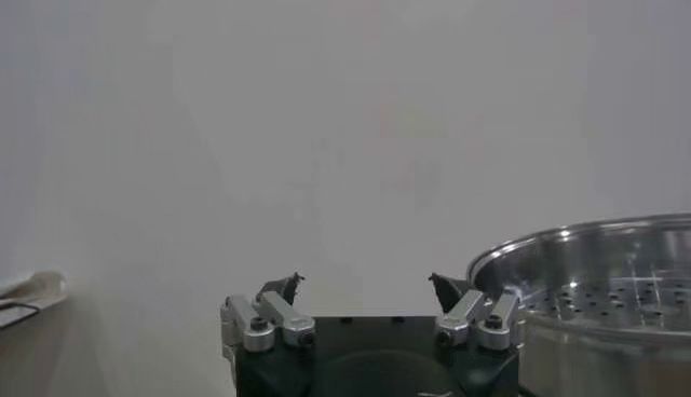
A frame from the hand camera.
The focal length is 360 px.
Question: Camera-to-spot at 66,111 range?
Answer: The depth is 58.4 centimeters.

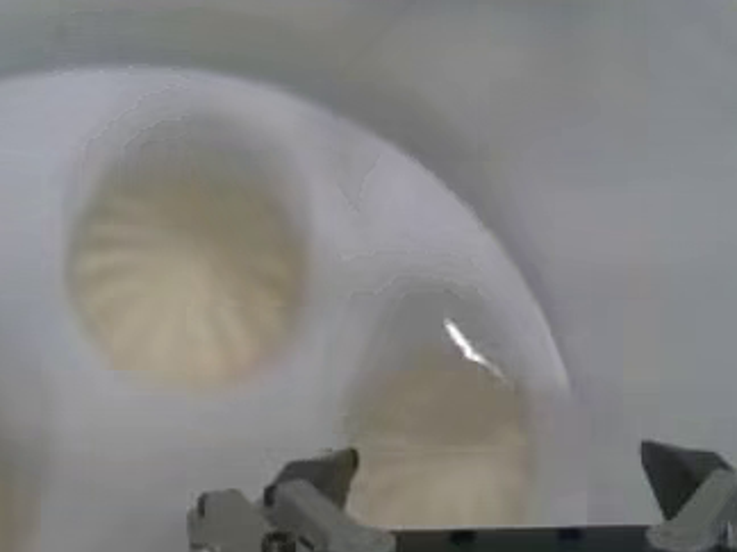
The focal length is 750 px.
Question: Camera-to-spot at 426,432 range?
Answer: The depth is 31.6 centimeters.

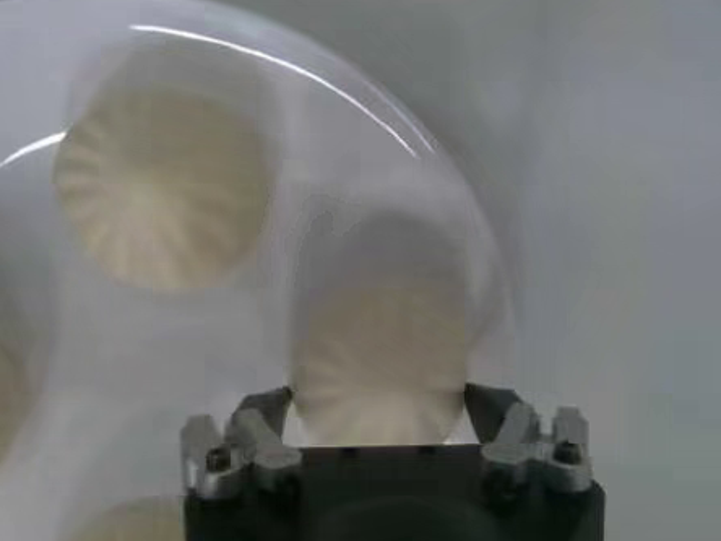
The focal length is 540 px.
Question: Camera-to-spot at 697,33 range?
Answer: The depth is 28.6 centimeters.

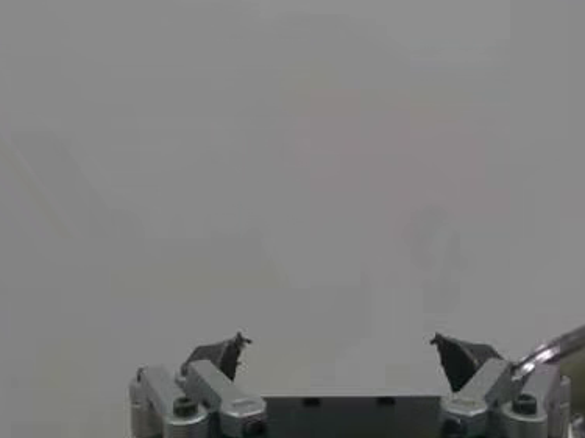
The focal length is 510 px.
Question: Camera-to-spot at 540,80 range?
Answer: The depth is 63.7 centimeters.

